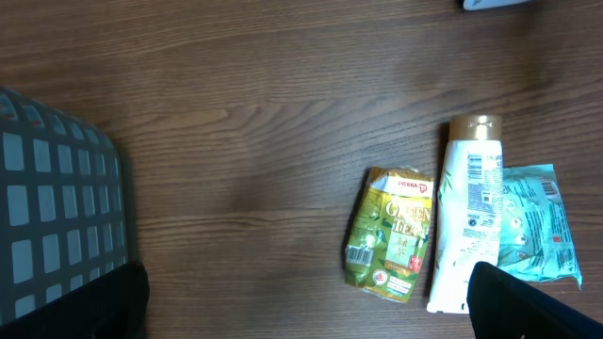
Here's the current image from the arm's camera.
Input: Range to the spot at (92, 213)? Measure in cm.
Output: 27.1 cm
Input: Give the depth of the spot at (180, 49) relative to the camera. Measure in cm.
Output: 37.4 cm
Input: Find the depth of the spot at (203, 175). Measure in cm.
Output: 36.3 cm
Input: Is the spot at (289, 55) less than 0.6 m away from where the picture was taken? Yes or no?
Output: Yes
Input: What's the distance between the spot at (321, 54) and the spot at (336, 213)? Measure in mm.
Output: 189 mm
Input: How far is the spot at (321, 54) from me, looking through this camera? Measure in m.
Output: 0.363 m
